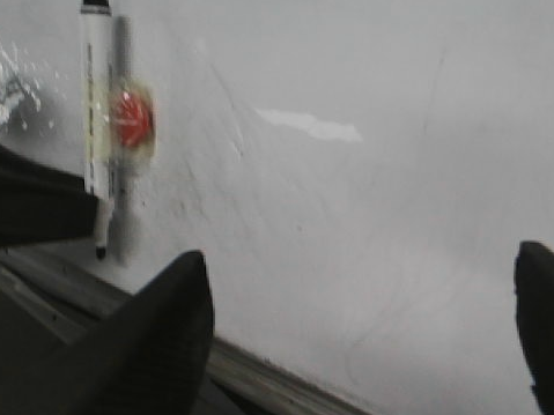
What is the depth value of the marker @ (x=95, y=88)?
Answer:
12.8 in
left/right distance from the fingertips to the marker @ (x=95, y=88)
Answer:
5.8 in to the left
